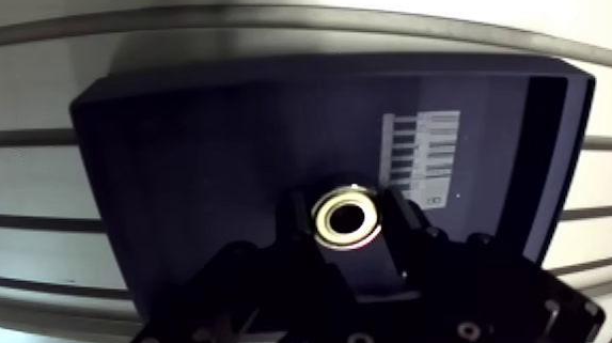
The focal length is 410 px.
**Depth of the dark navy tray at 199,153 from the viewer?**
16.6 cm.

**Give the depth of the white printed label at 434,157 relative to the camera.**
17.9 cm.

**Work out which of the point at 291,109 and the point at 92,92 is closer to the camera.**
The point at 92,92.

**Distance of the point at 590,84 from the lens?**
14.3 cm.

